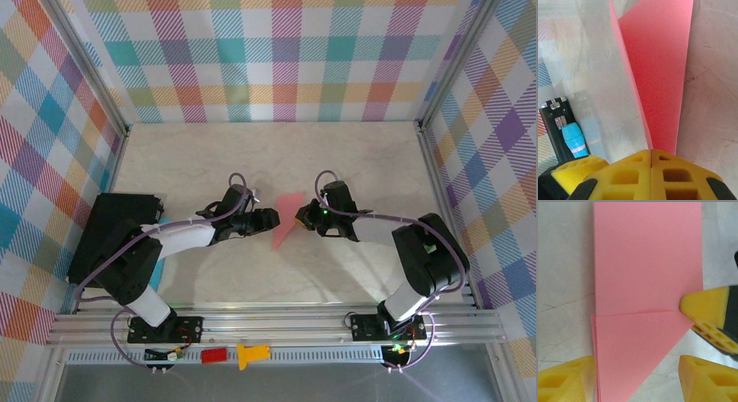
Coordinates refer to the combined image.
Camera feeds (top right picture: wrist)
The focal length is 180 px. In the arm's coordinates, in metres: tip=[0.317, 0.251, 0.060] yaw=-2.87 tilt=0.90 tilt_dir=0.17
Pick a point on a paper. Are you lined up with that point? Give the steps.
Paper: at (659, 57)
Spot straight below the gripper: (707, 126)
Gap right in the image ≈ -0.037 m
Gap up in the image ≈ 0.045 m
Image right, in the arm's axes = (cos(yaw), sin(yaw)) = (cos(-2.87), sin(-2.87)) = (-0.963, -0.268)
Image up, in the arm's axes = (-sin(yaw), cos(yaw)) = (0.268, -0.963)
Move = gap right · image right + gap up · image up = -0.037 · (-0.963, -0.268) + 0.045 · (0.268, -0.963) = (0.048, -0.033) m
Target = tip + move = (0.317, 0.251) + (0.048, -0.033) = (0.365, 0.218) m
Length of the move = √(0.048² + (-0.033)²) = 0.058 m
Lined up (within 0.02 m)? 0.058 ≥ 0.02, so no
